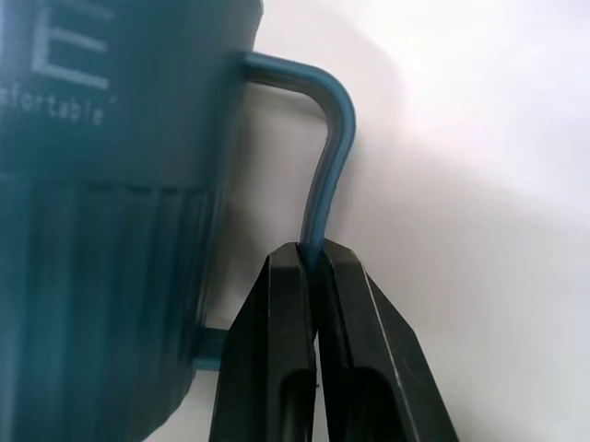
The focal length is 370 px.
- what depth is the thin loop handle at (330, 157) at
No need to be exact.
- ~85 millimeters
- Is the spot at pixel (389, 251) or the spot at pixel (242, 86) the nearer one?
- The spot at pixel (242, 86)
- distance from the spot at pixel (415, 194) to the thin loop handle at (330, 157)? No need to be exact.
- ~31 millimeters
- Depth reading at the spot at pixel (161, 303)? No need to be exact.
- ~67 millimeters
